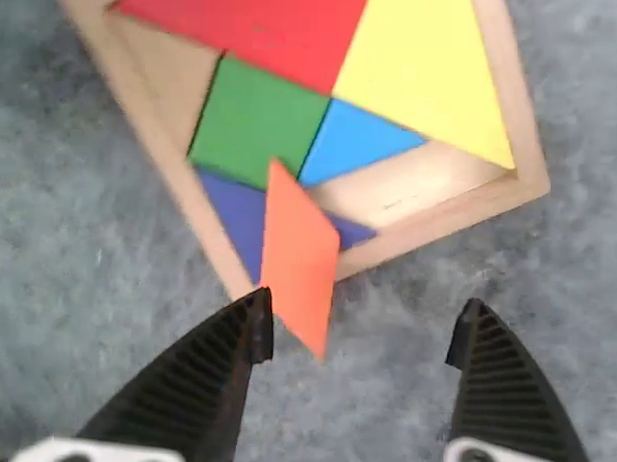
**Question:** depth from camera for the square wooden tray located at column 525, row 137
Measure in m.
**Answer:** around 0.157 meters

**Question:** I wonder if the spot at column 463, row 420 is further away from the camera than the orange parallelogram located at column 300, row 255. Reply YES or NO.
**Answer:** NO

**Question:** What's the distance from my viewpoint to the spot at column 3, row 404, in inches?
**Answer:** around 7.3 inches

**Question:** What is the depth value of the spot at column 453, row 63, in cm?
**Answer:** around 14.7 centimeters

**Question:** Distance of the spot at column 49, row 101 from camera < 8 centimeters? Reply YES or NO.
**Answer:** NO

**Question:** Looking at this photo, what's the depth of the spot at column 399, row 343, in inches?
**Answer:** around 7.5 inches

